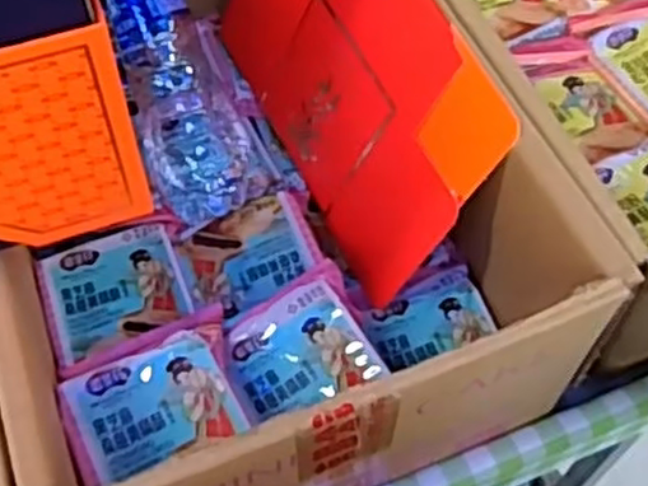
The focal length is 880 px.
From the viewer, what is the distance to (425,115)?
0.479 metres

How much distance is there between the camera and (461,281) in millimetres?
548

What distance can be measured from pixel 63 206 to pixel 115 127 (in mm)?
50

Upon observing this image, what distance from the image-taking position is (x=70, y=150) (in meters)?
0.353

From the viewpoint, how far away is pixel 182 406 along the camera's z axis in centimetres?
44.8

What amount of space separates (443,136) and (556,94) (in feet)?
0.503

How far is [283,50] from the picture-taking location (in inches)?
23.12

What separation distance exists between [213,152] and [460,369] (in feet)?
0.807

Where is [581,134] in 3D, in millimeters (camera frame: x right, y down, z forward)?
(163, -71, 573)

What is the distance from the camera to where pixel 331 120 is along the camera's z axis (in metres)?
0.549

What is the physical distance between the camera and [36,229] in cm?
38.4

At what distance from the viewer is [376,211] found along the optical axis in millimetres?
523

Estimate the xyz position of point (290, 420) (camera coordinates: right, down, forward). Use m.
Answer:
(-0.014, 0.070, 0.355)

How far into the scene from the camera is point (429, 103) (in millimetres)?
477

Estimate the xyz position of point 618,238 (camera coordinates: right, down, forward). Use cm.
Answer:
(13.1, -0.3, 40.5)
